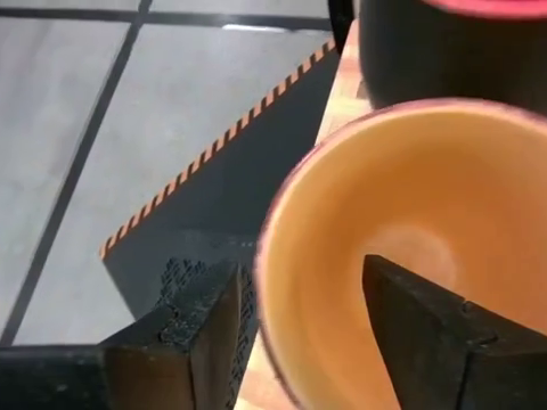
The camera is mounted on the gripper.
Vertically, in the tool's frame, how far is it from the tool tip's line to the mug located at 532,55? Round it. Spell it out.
up by six centimetres
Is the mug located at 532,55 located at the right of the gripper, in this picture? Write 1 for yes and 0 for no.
1
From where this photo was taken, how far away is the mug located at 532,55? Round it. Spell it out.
eleven centimetres
